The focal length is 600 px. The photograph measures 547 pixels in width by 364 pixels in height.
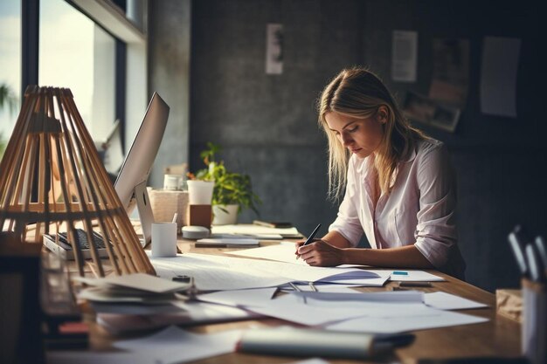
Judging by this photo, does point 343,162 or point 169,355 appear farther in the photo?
point 343,162

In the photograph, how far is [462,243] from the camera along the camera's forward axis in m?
4.44

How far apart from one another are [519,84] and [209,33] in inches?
91.8

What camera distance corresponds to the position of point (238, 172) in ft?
14.4

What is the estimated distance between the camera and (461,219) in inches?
175

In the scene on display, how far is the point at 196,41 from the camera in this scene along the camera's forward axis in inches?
169

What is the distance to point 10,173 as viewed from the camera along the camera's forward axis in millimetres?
1207

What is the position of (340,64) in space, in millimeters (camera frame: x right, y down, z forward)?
(491, -866, 4379)

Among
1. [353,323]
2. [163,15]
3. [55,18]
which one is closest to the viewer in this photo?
[353,323]

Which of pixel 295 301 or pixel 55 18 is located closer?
pixel 295 301

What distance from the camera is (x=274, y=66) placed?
4.35 meters

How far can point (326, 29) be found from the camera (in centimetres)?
436

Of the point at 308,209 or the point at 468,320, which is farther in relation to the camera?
the point at 308,209

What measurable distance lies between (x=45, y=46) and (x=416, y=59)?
8.65 ft

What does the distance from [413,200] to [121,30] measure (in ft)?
8.10

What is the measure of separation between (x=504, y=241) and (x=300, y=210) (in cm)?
156

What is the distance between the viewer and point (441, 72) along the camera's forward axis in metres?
4.42

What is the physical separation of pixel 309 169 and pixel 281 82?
0.67 metres

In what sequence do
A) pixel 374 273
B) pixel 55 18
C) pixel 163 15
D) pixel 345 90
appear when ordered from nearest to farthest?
pixel 374 273 → pixel 345 90 → pixel 55 18 → pixel 163 15

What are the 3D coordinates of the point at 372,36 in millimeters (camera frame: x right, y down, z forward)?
(729, -1072, 4383)

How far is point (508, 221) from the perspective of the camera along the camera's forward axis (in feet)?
14.6

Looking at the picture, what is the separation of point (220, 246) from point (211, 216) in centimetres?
46

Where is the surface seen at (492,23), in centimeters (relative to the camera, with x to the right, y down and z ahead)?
(163, -118, 444)
